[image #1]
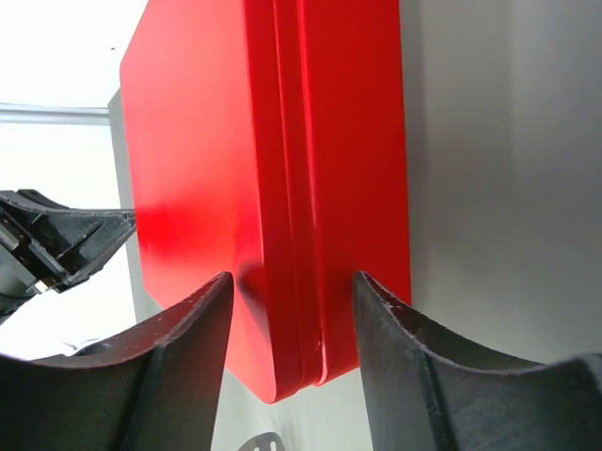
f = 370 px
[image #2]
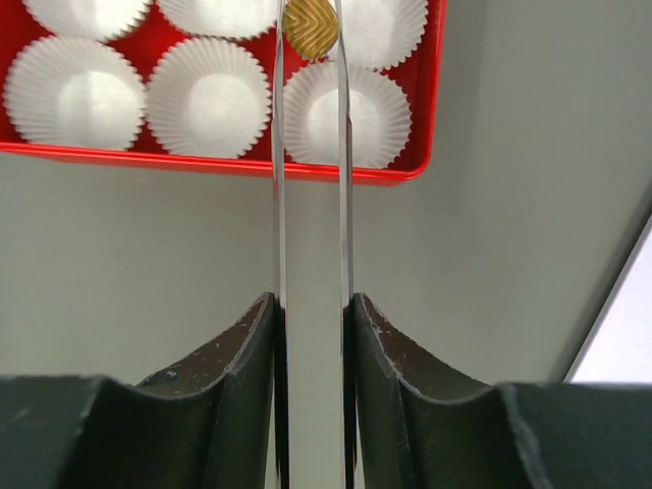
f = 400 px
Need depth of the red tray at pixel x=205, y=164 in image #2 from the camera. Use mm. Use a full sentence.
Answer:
From the lens, the red tray at pixel x=205, y=164 in image #2 is about 213 millimeters away.
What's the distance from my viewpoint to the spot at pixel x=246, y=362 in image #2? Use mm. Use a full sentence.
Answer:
The spot at pixel x=246, y=362 in image #2 is at a depth of 83 millimeters.
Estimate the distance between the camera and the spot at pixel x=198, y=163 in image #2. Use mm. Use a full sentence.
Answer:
The z-distance from the camera to the spot at pixel x=198, y=163 in image #2 is 213 millimeters.
